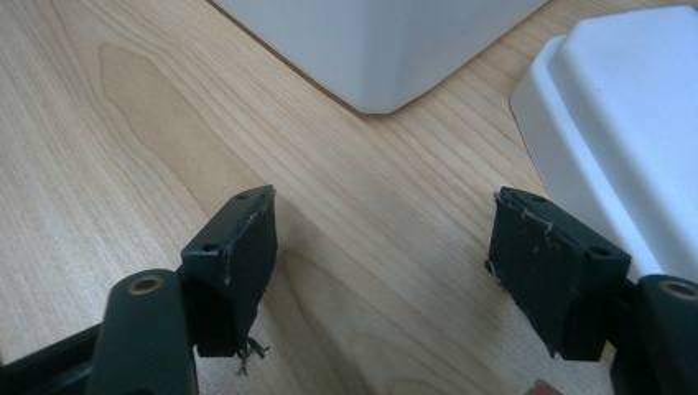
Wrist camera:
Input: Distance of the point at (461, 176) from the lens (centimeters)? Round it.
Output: Roughly 12 centimeters.
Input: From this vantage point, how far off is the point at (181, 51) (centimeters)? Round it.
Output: It's 15 centimeters away.
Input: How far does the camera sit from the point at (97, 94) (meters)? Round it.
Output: It's roughly 0.14 meters from the lens.
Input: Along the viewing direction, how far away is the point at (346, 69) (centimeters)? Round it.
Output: 11 centimeters.
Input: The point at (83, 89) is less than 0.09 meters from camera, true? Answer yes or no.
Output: No
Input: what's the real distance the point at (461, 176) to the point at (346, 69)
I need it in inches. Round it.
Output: Straight line: 2 inches.
